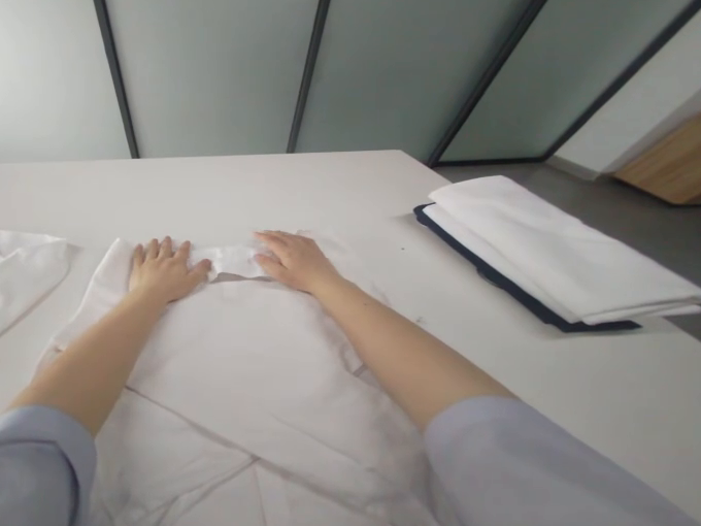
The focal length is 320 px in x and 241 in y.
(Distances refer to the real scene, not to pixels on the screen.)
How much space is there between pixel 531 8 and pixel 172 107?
175.6 cm

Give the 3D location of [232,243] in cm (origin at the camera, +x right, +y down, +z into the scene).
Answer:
(-17.9, -3.8, 50.7)

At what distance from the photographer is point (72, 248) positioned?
419mm

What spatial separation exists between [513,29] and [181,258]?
2.277 meters

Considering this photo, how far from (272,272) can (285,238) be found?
0.081 metres

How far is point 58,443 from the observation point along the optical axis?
0.191 meters

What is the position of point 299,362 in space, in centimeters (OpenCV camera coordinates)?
(-5.6, 14.9, 39.1)

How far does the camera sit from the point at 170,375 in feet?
1.076

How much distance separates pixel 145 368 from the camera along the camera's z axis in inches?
12.81

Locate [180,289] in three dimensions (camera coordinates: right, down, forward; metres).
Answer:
(-0.217, 0.054, 0.401)

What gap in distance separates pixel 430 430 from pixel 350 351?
119 millimetres

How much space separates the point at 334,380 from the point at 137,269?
1.017ft

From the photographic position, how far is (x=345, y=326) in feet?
1.430

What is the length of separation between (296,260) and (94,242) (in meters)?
0.378

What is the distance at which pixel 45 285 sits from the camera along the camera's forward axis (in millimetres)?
348

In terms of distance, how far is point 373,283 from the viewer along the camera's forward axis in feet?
1.757

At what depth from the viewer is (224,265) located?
18.26 inches

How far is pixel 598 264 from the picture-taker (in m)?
0.572
